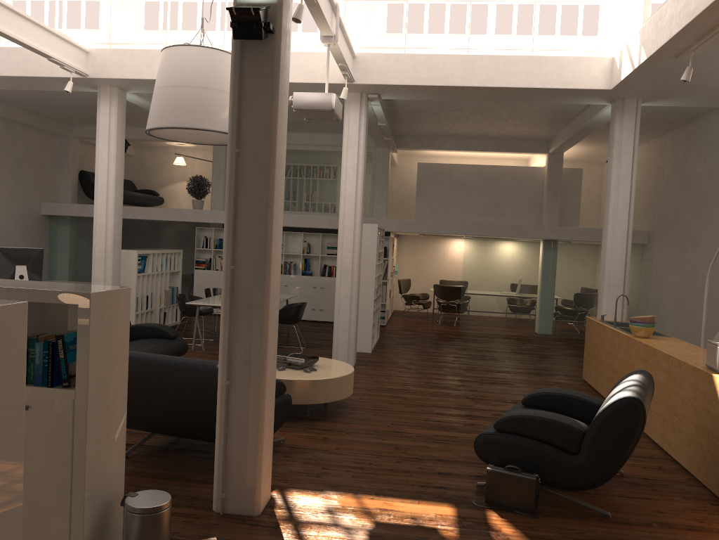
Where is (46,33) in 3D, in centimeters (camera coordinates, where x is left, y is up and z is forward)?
(497, 375, 988)

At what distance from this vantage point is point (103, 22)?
39.8 feet

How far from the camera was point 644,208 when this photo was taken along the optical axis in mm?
16425

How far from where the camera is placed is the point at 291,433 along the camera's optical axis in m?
7.44

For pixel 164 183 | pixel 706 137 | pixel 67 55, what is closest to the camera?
pixel 67 55

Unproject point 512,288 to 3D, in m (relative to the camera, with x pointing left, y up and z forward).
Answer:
(-4.13, -0.50, 16.85)

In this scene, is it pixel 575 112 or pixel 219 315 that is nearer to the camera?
pixel 575 112

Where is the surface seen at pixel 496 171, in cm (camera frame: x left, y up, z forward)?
(-393, 280, 1781)

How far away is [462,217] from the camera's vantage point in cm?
1796

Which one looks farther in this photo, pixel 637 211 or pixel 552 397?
pixel 637 211

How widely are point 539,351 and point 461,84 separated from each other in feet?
22.6

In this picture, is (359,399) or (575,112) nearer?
(359,399)

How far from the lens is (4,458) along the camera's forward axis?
3.26 metres

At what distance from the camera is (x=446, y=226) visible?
16.6 m

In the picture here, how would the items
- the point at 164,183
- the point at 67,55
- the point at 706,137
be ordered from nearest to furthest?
1. the point at 67,55
2. the point at 706,137
3. the point at 164,183

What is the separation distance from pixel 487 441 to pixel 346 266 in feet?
19.4

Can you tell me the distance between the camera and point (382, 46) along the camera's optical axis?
37.9 ft

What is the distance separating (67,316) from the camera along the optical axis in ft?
14.8

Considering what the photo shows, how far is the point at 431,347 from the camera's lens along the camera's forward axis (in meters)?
14.2

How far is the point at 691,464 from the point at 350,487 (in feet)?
12.2

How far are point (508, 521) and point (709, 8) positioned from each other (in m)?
5.63

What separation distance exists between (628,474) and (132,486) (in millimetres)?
5015

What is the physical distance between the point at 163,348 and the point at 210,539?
5148 mm
